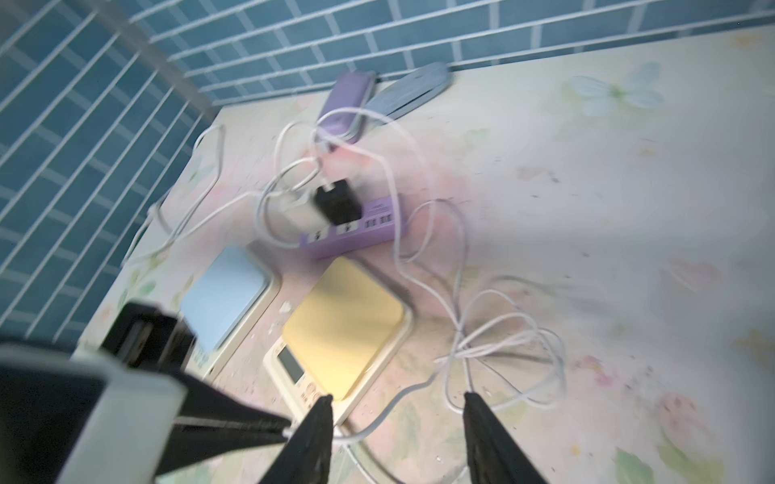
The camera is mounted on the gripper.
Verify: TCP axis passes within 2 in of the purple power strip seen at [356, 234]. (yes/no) no
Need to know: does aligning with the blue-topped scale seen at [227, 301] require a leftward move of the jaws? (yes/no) yes
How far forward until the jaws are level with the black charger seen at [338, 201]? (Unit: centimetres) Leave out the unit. 29.5
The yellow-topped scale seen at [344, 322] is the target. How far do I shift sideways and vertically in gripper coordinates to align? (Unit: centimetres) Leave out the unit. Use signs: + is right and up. [-5.9, -13.4]
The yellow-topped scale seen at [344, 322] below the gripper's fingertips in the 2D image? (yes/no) no
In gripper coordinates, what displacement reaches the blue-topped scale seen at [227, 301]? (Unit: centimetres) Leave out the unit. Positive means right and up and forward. [-25.3, -16.1, 27.4]
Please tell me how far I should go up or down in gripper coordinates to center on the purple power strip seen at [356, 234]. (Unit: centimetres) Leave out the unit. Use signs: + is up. -6.7
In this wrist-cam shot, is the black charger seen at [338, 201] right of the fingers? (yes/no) no
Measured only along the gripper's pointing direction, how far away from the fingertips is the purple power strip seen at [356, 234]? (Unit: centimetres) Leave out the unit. 29.7
